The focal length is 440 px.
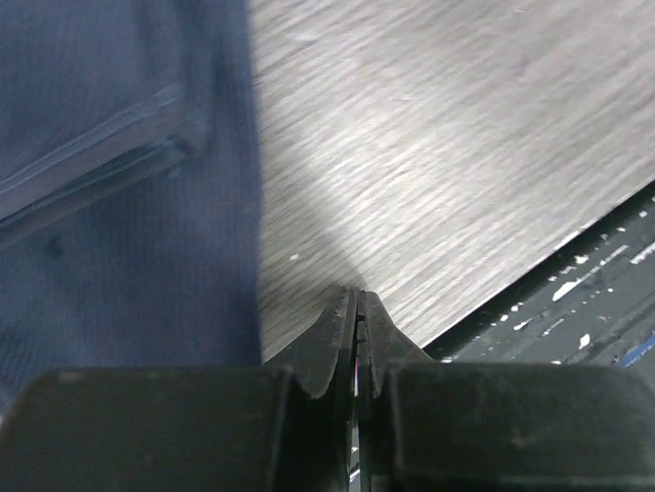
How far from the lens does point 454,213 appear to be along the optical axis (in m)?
0.155

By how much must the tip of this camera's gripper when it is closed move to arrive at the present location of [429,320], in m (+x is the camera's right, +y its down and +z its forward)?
(0.029, 0.009, 0.014)

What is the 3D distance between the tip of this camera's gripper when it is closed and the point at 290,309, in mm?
21

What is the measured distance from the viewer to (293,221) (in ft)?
0.465

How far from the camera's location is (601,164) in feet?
0.542

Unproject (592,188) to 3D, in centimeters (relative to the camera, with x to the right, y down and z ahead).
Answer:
(10.5, -2.3, 16.7)

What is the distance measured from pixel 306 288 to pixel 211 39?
0.256 feet

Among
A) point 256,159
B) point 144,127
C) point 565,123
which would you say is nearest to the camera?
point 144,127

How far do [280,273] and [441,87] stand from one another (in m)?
0.080

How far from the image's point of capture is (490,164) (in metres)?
0.154

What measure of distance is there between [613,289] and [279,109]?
158 mm

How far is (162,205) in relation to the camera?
0.120 meters

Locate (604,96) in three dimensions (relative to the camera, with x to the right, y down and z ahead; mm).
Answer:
(105, -56, 159)

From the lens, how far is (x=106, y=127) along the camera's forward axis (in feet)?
0.348

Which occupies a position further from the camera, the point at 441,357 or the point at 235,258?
the point at 441,357

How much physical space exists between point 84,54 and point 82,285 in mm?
58

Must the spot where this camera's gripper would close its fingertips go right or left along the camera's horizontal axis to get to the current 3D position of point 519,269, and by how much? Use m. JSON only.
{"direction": "right", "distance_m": 0.066}

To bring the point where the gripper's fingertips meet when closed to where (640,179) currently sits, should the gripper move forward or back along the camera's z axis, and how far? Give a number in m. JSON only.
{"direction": "forward", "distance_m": 0.023}

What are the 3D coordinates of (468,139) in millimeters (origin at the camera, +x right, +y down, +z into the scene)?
(49, -37, 149)

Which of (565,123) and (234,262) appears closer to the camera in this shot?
(234,262)

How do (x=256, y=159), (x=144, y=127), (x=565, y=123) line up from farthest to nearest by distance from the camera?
(x=565, y=123), (x=256, y=159), (x=144, y=127)

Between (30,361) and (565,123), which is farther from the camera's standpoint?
(565,123)

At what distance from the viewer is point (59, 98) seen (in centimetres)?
10.4

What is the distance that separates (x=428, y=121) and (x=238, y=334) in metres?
0.092

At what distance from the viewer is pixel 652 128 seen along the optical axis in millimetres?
168

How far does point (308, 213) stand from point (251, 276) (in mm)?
27

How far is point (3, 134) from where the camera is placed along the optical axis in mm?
103
